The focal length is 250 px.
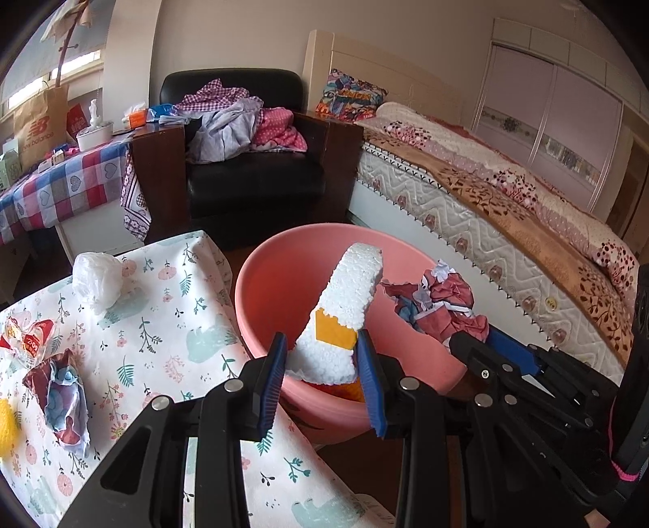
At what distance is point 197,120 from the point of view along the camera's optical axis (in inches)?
35.09

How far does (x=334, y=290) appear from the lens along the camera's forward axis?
0.14 m

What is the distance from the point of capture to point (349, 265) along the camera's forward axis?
14.7 cm

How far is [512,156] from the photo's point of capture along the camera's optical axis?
2.00m

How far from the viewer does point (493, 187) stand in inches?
30.59

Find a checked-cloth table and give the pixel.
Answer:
(61, 183)

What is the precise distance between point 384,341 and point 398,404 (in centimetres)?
27.2

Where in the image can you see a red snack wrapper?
[29, 337]

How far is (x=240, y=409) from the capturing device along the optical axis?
7.1 cm

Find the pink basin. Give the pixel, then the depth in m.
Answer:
(280, 280), 0.269 m

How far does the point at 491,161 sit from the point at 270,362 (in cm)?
118.2

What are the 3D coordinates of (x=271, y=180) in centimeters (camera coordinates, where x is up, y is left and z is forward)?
(36.4, 19.3, 89.1)

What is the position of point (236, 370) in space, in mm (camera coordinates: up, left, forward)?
(-72, 67, 175)

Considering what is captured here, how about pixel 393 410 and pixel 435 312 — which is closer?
pixel 393 410

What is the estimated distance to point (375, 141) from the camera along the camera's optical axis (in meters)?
0.99

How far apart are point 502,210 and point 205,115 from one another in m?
1.28

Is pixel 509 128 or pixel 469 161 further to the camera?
pixel 509 128

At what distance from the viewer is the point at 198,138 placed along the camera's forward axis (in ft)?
2.53

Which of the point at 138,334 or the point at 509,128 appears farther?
the point at 509,128

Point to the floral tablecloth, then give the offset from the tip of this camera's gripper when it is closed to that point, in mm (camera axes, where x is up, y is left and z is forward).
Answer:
(162, 325), offset (-12, 151, 68)

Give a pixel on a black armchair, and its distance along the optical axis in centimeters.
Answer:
(252, 179), 84.9 centimeters

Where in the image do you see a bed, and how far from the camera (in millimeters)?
(507, 211), 621 millimeters

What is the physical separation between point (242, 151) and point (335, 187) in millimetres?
442
